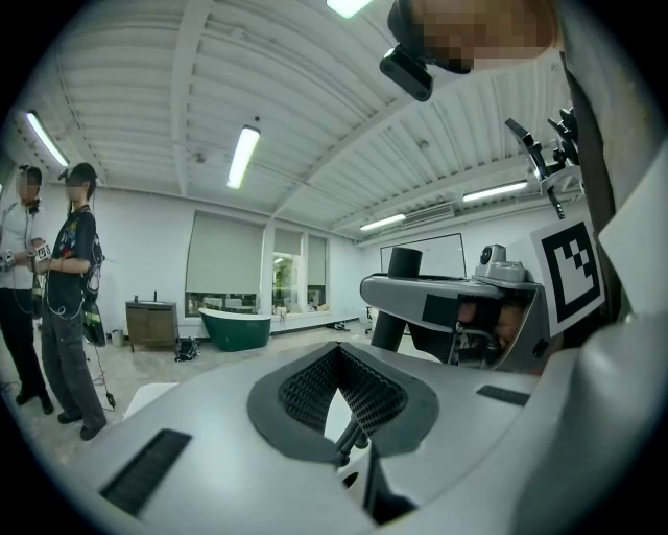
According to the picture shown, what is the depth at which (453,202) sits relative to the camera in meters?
2.681

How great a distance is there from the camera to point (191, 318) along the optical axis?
227.0cm

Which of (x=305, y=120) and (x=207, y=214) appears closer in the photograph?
(x=305, y=120)

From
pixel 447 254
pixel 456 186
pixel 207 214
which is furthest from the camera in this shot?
pixel 207 214

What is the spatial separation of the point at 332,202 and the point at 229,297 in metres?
2.975

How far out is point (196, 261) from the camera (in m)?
2.498

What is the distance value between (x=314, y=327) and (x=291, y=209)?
2.996 m

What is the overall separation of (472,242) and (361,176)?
314.0 cm

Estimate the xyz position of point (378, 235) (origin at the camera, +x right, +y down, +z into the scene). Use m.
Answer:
(1.323, -0.941, 4.746)

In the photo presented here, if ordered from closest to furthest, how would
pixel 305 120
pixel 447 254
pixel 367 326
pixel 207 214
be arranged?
pixel 305 120
pixel 447 254
pixel 207 214
pixel 367 326

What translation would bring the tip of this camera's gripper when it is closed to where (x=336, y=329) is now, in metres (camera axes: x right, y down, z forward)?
(0.020, 1.559, 3.733)

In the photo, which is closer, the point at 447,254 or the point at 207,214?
the point at 447,254

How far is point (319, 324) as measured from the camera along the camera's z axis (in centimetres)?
402.2

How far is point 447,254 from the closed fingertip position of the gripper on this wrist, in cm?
220.1

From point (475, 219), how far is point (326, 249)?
4.063 m

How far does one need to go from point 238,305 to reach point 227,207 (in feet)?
6.927

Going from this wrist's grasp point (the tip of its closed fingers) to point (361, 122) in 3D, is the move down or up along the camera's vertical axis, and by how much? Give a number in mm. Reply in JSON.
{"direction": "up", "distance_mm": 1680}

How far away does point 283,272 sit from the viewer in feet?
12.180

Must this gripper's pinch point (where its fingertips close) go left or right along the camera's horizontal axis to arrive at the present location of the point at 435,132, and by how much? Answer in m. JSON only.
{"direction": "right", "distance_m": 1.229}

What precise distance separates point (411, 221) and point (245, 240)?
3.873m

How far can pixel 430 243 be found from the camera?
1940 millimetres

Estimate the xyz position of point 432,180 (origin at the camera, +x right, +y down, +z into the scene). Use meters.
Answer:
(1.713, -1.516, 2.338)

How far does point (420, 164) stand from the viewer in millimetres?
2018

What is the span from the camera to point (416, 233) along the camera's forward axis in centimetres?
418.7

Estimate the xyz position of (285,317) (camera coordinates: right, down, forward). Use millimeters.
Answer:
(-1132, 1158, 3403)

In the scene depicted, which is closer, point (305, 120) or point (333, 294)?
point (305, 120)

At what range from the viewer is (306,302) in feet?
12.858
